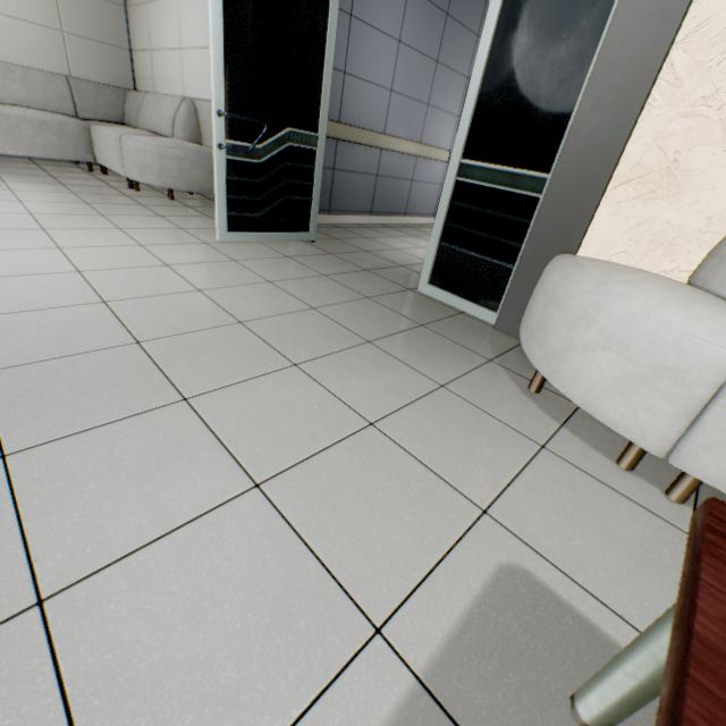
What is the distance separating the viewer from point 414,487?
1.18 meters

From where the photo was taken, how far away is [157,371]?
148 cm

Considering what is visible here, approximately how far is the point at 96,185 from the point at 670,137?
5571 mm

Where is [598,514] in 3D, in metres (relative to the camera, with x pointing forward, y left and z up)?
(1.21, -0.79, -0.51)

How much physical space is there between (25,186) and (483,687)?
17.9 feet

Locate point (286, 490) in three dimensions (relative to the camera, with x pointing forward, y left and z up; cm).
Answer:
(108, 23, -38)

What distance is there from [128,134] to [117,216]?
5.86 ft

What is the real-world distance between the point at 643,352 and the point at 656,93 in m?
1.36

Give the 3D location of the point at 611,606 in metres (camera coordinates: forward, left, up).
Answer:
(0.95, -0.65, -0.63)

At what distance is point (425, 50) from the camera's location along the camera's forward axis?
4.73 metres

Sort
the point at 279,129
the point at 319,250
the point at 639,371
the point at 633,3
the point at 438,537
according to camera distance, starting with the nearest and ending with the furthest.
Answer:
1. the point at 438,537
2. the point at 639,371
3. the point at 633,3
4. the point at 279,129
5. the point at 319,250

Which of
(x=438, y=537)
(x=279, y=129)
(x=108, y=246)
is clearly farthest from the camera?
(x=279, y=129)

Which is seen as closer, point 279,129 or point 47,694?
point 47,694

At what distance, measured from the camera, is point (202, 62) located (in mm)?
4297

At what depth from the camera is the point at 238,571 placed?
866mm

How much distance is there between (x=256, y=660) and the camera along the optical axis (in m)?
0.73

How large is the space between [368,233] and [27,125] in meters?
4.43

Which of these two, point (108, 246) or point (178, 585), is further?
point (108, 246)

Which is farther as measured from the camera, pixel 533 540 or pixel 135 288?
pixel 135 288

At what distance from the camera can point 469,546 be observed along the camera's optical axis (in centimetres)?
103

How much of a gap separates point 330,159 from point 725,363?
4.47m

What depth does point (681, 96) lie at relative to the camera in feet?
5.40

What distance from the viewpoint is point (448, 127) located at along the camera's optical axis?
570cm
